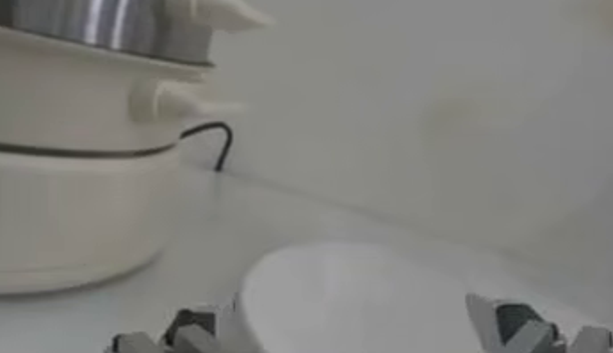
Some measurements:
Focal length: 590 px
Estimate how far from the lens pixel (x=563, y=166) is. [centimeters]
Maybe 71.1 centimeters.
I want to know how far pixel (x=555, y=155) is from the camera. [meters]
That's 0.710 meters.
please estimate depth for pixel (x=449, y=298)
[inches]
It's roughly 19.1 inches from the lens.
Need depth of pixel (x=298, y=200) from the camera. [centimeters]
Approximately 71.4 centimeters.
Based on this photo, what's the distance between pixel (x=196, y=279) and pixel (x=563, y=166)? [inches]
It comes to 19.5 inches.
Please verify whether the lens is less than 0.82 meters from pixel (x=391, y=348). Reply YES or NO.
YES
